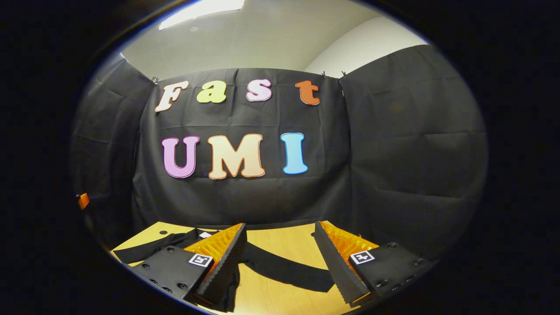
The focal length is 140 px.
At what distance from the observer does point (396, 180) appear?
0.579 meters

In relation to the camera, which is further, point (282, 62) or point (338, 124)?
point (282, 62)

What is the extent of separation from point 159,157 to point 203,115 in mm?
454

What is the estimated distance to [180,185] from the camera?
78.5 centimetres

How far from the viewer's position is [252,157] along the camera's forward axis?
86.6cm

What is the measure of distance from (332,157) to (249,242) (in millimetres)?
769

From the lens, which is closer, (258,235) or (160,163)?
(258,235)

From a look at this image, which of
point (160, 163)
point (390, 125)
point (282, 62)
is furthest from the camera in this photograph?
point (282, 62)

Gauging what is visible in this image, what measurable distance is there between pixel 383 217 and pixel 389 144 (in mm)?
493

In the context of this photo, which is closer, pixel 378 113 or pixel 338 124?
pixel 378 113

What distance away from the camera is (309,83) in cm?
91.2

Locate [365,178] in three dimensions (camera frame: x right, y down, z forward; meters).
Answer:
(0.585, 0.055, 0.807)

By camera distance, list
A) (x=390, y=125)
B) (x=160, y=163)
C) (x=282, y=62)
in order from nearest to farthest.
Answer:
1. (x=390, y=125)
2. (x=160, y=163)
3. (x=282, y=62)

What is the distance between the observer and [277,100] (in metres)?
0.886

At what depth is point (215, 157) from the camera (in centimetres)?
82.8

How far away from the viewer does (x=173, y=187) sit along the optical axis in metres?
0.775

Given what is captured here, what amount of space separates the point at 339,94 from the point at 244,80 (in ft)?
2.439

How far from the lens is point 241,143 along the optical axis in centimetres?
85.7

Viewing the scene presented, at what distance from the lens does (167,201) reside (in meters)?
0.767

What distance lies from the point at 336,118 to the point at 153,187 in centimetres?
145.1

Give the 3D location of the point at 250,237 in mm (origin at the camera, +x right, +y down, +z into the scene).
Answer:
(-121, 364, 625)

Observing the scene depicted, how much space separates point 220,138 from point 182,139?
27.9 centimetres

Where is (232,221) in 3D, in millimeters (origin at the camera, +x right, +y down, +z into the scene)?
(-277, 366, 844)
